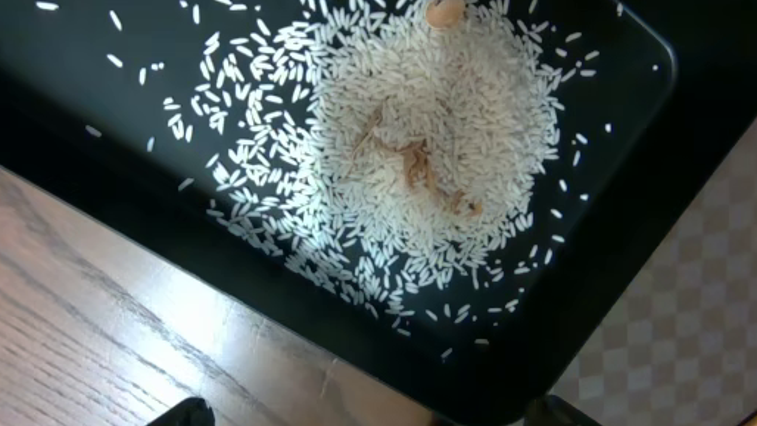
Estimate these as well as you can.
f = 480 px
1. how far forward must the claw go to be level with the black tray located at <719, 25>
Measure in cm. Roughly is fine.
13
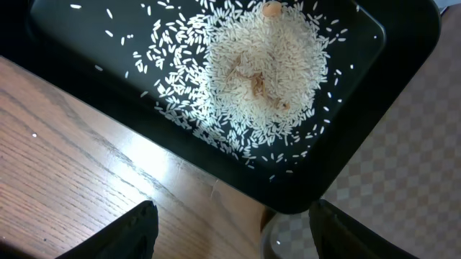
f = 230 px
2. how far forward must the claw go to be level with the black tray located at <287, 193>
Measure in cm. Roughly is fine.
9
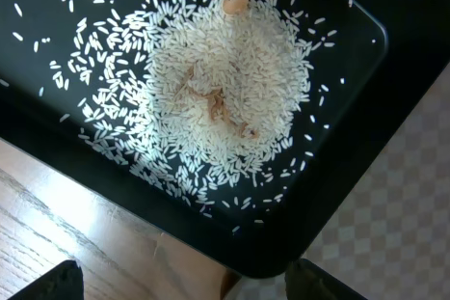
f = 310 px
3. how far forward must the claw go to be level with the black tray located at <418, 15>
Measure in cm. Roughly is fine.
13
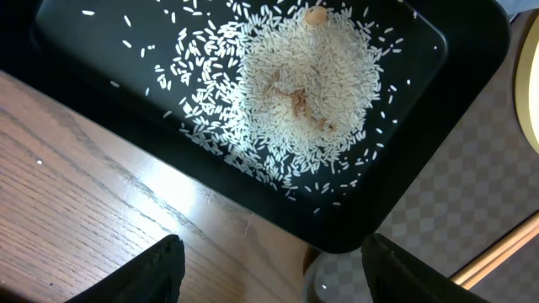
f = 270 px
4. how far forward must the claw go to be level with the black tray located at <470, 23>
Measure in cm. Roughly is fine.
13
